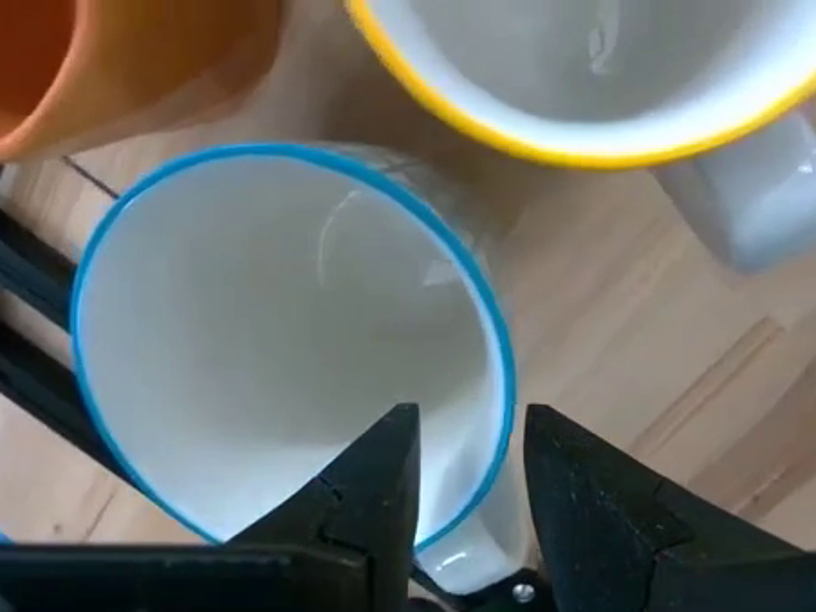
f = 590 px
Are the jaws located left of the orange mug located at (17, 74) in this frame?
a. Yes
b. No
b
Is the end effector offset to the left relative to the yellow-rimmed mug located at (603, 82)?
a. No
b. Yes
b
With this view, which vertical direction should the gripper go to avoid bumping into the orange mug located at (17, 74)?
a. down
b. up
a
